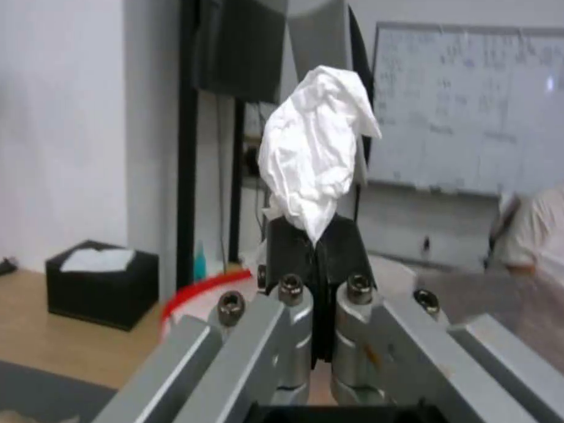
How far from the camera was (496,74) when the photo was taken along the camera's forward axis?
229.2 cm

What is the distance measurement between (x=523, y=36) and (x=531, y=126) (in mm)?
519

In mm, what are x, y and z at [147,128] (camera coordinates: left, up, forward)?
(356, 166, 780)

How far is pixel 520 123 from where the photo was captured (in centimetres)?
233.9

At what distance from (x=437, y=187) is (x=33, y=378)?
2.674 metres

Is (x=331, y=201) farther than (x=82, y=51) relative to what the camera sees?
No

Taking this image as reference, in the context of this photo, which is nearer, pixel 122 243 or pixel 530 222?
pixel 122 243

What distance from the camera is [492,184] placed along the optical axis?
96.40 inches

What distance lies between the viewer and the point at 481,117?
93.25 inches

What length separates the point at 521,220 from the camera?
154.5 centimetres

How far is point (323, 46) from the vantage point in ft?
4.739

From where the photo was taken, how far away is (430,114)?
2.420 m

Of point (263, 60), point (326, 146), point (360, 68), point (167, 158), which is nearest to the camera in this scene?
point (326, 146)

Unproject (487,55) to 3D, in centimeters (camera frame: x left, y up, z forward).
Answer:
(-158.6, 90.3, 227.9)

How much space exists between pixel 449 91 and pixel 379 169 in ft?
2.287

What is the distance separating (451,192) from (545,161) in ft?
2.349

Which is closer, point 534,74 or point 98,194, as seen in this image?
point 98,194

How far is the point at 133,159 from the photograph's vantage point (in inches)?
29.31

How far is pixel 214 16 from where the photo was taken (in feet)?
2.569

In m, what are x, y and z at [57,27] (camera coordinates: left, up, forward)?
(0.520, 0.321, 0.681)

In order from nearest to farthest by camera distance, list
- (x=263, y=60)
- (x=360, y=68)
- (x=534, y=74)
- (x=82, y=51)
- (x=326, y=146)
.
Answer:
(x=326, y=146) < (x=82, y=51) < (x=263, y=60) < (x=360, y=68) < (x=534, y=74)

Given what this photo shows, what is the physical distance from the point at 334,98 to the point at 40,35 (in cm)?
86.3

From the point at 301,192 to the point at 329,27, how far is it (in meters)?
1.433
